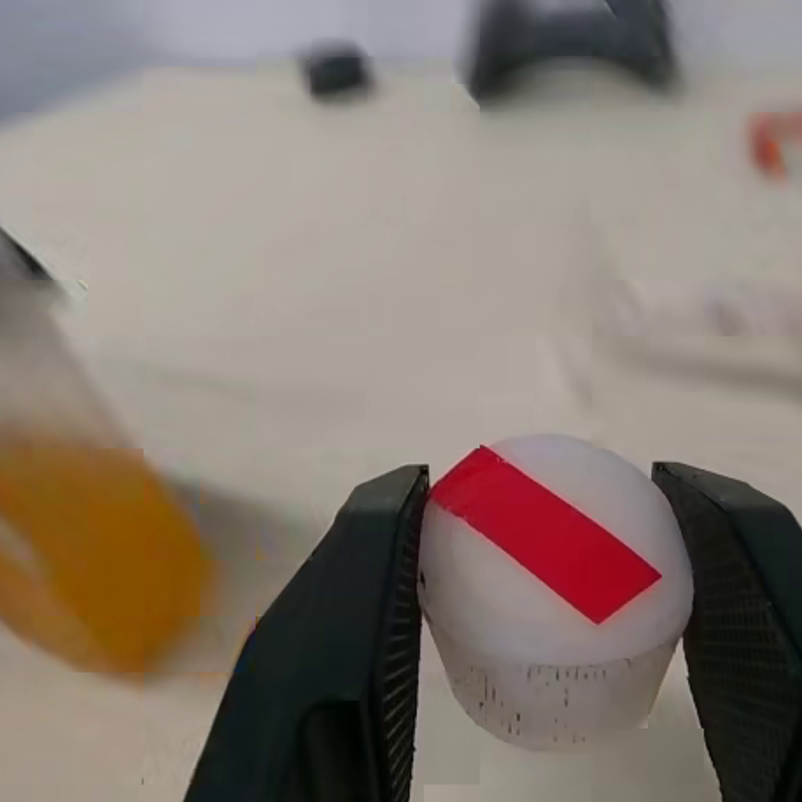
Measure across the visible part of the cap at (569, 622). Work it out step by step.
Real span ≈ 3.9 cm
Edges: (506, 440), (608, 731)
Span in pixels = √((608 − 506)² + (731 − 440)²) = 308 px
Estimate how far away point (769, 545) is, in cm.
7.1
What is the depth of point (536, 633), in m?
0.077
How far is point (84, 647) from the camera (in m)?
0.193
